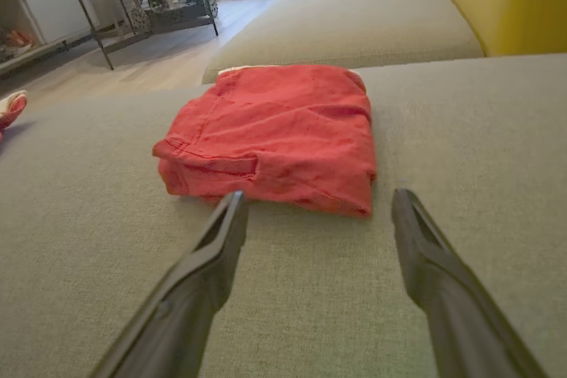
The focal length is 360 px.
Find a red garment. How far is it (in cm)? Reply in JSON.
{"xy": [269, 138], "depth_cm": 25.6}
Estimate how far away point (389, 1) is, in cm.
87.3
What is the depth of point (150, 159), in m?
0.342
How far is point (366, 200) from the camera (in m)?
0.232
